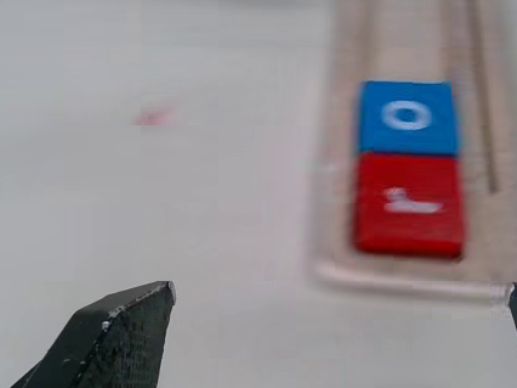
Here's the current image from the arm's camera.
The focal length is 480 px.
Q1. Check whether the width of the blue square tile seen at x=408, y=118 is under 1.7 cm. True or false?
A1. false

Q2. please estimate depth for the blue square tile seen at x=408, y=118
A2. Somewhere near 15.6 cm.

